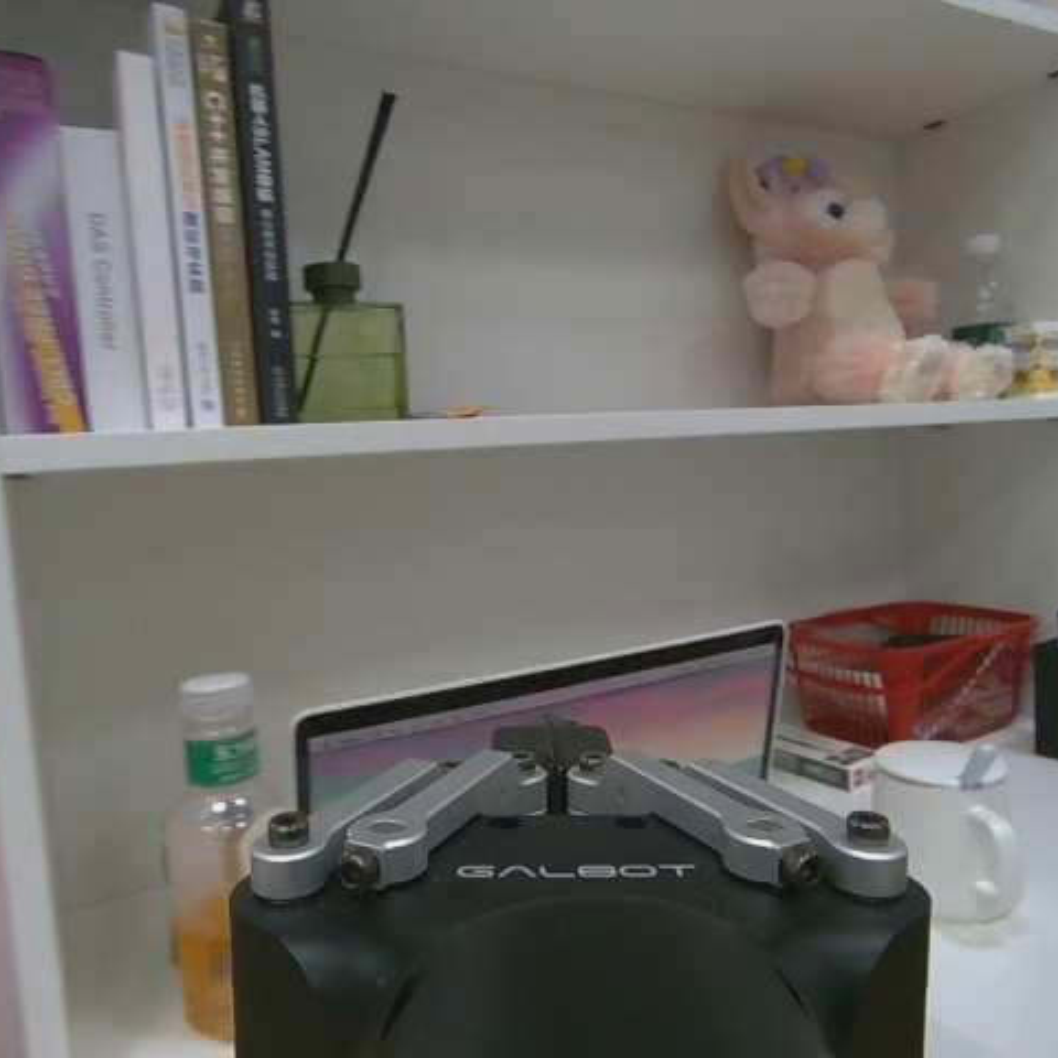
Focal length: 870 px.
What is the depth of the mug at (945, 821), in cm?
56.2
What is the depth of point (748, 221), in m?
0.873
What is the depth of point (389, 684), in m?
0.773
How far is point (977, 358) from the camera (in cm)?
81.8
